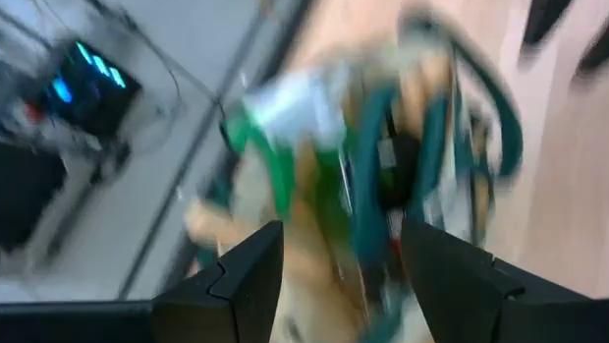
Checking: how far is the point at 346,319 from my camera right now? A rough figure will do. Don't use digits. nineteen centimetres
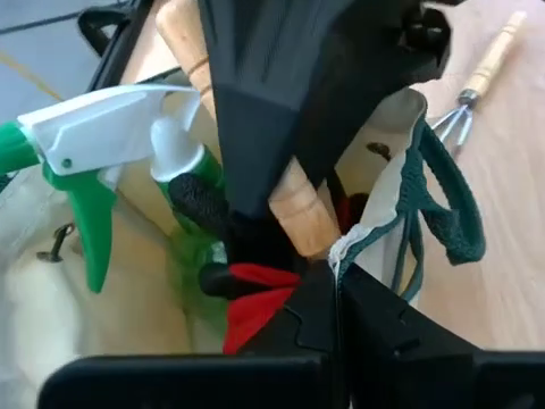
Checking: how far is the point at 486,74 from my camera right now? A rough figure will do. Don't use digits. twenty-eight centimetres
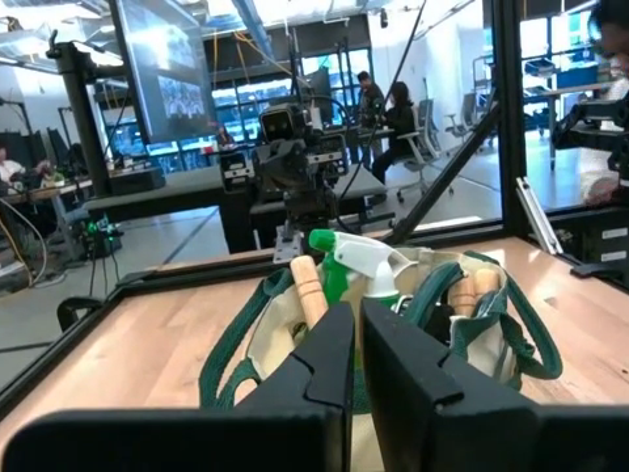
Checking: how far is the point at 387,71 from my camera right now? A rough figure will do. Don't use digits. four hundred fifty-eight centimetres
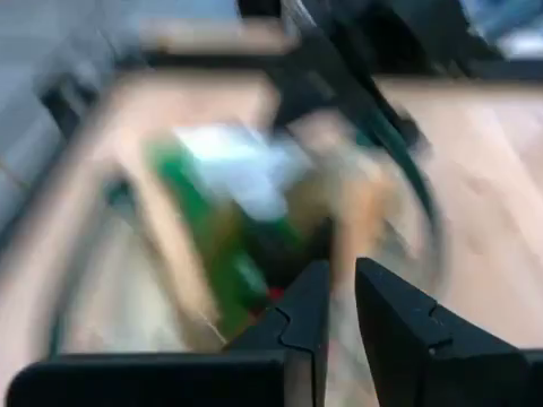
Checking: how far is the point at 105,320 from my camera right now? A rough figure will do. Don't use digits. thirty-one centimetres
